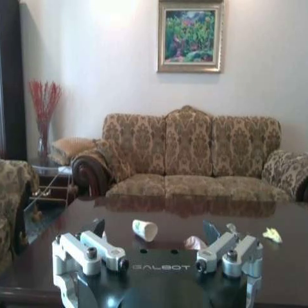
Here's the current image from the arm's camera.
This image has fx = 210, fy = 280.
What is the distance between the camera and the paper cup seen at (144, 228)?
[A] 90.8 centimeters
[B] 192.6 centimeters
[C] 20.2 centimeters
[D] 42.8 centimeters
A
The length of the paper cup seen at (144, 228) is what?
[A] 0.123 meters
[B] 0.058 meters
A
